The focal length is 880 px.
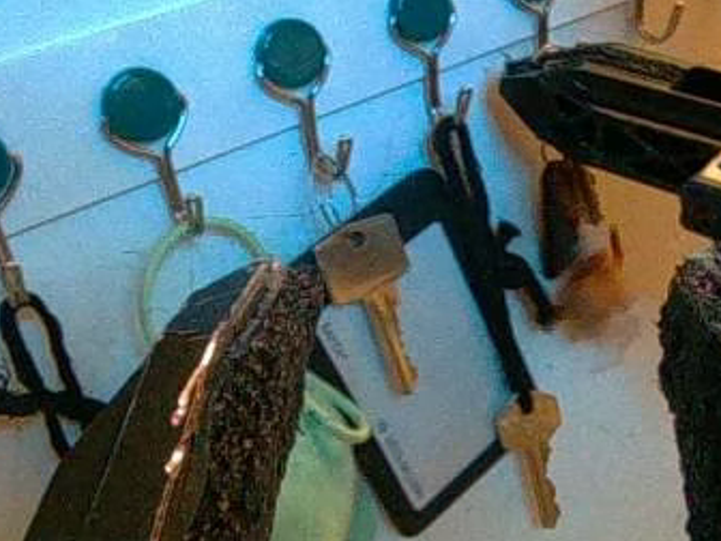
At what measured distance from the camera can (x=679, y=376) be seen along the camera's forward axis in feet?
0.335

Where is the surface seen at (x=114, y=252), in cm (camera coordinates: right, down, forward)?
(-6.4, -0.5, 22.8)

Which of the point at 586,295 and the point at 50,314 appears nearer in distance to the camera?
the point at 50,314

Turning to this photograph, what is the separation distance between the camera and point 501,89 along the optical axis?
0.260 meters

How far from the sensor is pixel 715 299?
96mm

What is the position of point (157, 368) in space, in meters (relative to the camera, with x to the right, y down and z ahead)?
(-0.020, 0.009, 0.087)

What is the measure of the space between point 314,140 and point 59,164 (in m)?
0.069

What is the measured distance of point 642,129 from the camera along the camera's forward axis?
0.755 ft

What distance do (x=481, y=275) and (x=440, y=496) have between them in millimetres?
73

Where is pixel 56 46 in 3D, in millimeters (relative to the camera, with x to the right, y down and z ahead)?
(-75, -56, 213)

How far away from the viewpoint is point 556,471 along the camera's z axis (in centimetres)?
31.1

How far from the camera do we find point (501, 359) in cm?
28.5

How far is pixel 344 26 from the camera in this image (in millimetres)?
245

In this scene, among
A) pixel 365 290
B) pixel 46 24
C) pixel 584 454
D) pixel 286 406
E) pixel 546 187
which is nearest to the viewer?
pixel 286 406

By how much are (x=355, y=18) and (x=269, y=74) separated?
32 mm

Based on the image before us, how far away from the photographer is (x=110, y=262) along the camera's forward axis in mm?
229

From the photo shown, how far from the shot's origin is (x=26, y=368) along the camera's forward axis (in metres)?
0.221

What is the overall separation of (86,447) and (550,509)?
24.7 centimetres

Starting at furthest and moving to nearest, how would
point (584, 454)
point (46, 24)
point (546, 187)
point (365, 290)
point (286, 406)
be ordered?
point (584, 454) → point (546, 187) → point (365, 290) → point (46, 24) → point (286, 406)

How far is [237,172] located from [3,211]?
0.060 m

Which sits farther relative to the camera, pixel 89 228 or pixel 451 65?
pixel 451 65
